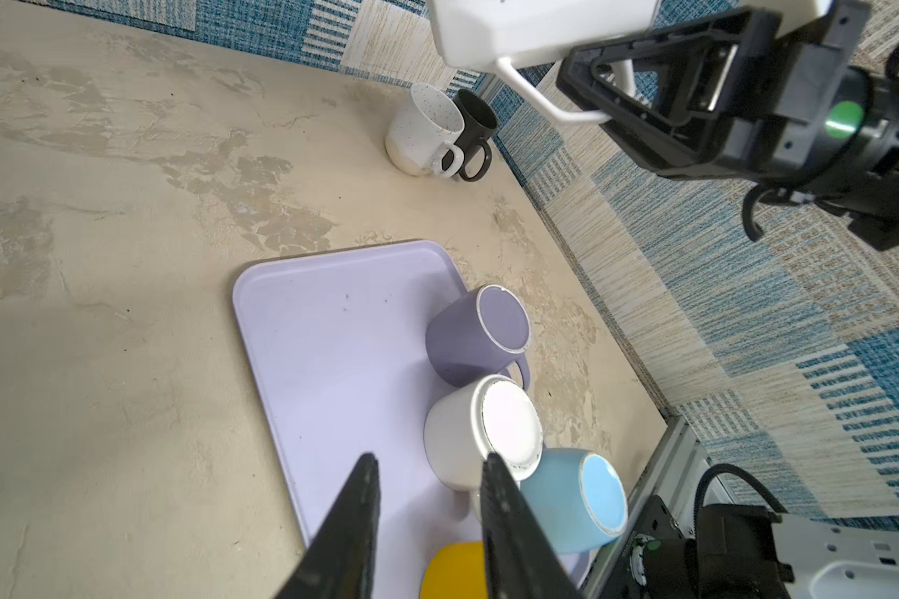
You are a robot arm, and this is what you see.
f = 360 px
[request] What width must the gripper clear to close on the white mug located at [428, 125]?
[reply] Roughly 10.5 centimeters
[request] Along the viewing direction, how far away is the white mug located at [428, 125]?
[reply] Roughly 47.0 centimeters
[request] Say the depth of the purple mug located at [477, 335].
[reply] Roughly 34.3 centimeters
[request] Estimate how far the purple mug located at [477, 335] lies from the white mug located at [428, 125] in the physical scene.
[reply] Roughly 27.3 centimeters
